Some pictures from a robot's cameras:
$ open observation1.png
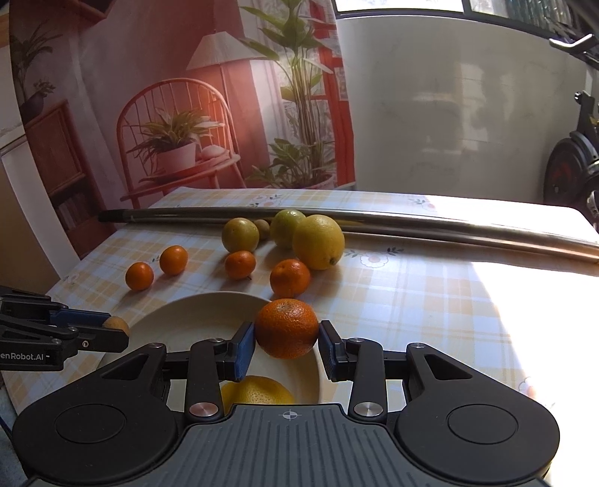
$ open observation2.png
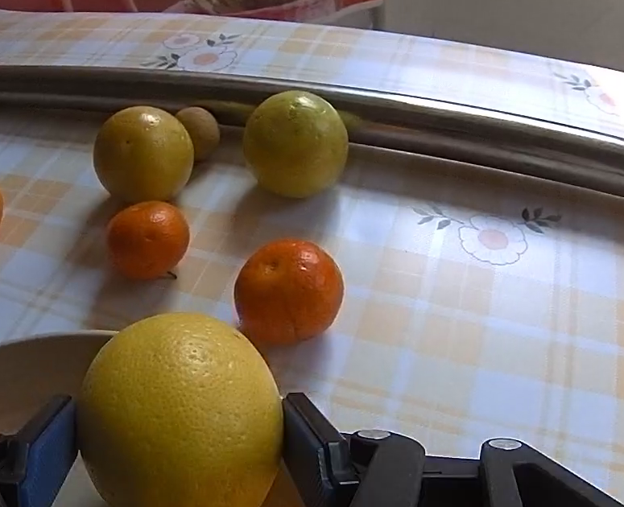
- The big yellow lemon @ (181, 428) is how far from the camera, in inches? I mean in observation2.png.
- 4.4 inches.
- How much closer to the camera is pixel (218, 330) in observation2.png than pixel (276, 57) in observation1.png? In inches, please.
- 26.7 inches.
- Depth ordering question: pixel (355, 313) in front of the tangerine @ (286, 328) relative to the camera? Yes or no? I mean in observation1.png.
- No.
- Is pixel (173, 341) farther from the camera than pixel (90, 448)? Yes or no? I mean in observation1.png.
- Yes.
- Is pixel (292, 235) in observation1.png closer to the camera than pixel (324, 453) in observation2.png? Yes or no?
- No.
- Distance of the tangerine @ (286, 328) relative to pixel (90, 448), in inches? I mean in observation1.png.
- 3.9 inches.
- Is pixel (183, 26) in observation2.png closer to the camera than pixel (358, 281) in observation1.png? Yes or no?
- No.
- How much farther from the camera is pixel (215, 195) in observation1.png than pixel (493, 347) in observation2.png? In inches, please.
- 13.1 inches.
